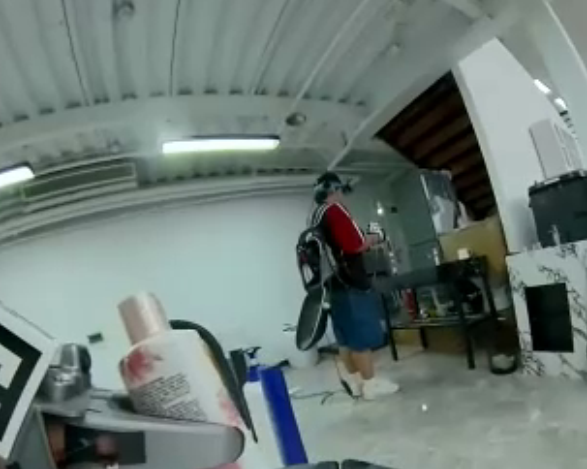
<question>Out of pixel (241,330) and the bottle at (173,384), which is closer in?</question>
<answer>the bottle at (173,384)</answer>
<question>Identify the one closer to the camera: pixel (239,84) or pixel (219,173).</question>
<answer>pixel (239,84)</answer>
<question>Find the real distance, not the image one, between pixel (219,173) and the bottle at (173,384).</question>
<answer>about 4.28 meters</answer>
